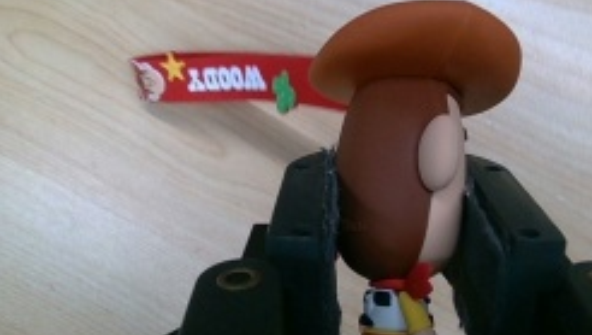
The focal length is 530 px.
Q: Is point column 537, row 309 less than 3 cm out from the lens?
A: no
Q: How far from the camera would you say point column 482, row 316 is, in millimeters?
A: about 79 mm
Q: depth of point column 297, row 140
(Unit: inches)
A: about 8.5 in
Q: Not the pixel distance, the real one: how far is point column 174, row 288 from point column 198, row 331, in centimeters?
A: about 16.4 cm
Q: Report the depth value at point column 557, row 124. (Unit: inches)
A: about 8.0 in
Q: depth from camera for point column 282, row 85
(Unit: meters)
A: about 0.213 m
